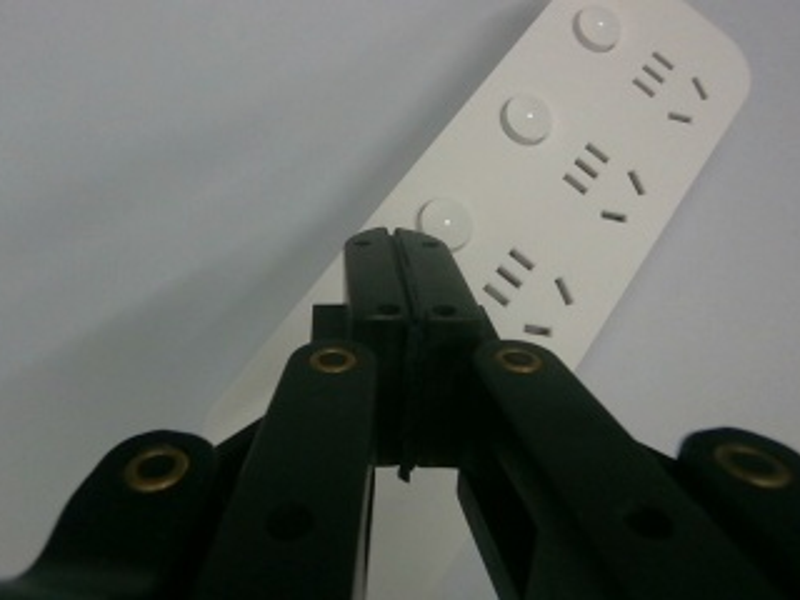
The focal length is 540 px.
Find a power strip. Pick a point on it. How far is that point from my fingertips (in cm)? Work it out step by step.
Where the fingertips would meet: at (401, 309), depth ≈ 11.2 cm
Power strip: at (553, 176), depth ≈ 15.5 cm
Forward = object depth − fingertip depth = 15.5 − 11.2 = 4.3 cm
Right of the fingertips ≈ 4.8 cm
Down from the fingertips ≈ -3.8 cm
Distance = √(forward² + right² + down²) = √(4.3² + 4.8² + (-3.8)²) = 7.5 cm
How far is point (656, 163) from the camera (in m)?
0.161
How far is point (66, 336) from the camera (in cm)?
15.5
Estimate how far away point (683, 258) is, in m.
0.191
